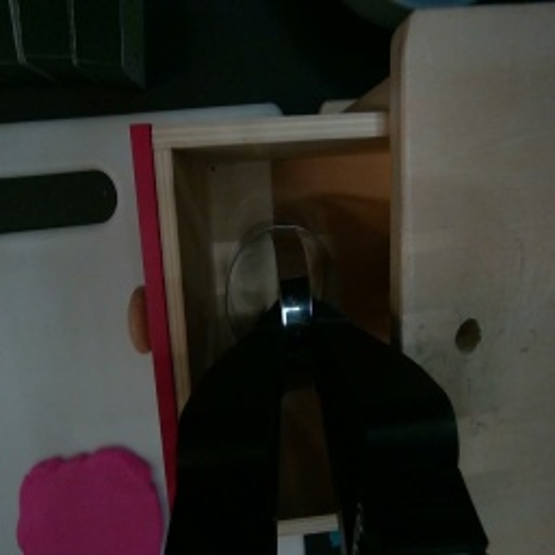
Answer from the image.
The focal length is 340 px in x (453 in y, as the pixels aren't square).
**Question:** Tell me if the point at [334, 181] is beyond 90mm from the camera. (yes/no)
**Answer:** yes

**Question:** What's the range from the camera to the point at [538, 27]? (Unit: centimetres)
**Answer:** 9.9cm

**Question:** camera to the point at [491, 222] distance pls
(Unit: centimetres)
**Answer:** 10.4cm

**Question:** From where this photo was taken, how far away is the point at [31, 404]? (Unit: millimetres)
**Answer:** 201mm

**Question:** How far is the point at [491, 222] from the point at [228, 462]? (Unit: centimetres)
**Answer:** 9.3cm

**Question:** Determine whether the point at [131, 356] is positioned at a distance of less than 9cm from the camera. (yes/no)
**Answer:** no

